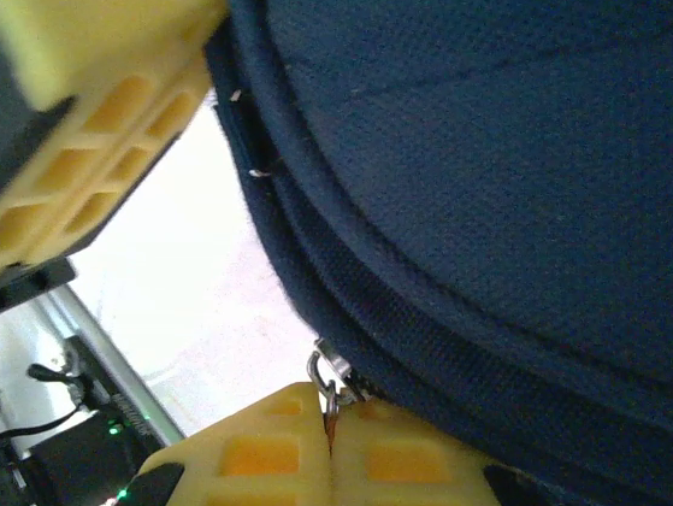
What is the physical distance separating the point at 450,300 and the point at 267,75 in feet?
0.13

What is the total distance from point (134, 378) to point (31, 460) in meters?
0.08

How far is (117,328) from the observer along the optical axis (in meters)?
0.34

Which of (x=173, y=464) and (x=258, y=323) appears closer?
(x=173, y=464)

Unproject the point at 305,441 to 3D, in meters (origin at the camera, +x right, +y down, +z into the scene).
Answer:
(-0.005, 0.028, 0.070)

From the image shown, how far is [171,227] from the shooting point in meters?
0.26

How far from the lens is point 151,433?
13.81 inches

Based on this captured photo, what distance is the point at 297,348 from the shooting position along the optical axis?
0.22 m

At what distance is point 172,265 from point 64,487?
0.18 metres

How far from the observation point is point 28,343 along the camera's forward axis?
510 mm

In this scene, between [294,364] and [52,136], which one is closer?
[52,136]

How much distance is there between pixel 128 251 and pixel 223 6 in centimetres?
27.0

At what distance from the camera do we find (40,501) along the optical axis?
31.3cm

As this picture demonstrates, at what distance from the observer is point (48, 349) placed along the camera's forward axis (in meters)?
0.47

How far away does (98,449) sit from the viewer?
13.37 inches

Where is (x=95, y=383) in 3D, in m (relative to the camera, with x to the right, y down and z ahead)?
(-0.196, 0.106, 0.381)

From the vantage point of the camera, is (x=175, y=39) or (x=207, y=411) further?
(x=207, y=411)

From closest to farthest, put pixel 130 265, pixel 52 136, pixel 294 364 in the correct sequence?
pixel 52 136
pixel 294 364
pixel 130 265

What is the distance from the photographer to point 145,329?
316 mm

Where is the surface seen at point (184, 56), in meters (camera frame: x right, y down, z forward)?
(-0.021, -0.028, 0.065)

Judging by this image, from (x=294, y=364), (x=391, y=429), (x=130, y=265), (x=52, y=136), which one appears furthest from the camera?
(x=130, y=265)

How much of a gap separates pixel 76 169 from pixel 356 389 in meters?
0.06

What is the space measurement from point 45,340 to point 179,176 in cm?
33.2
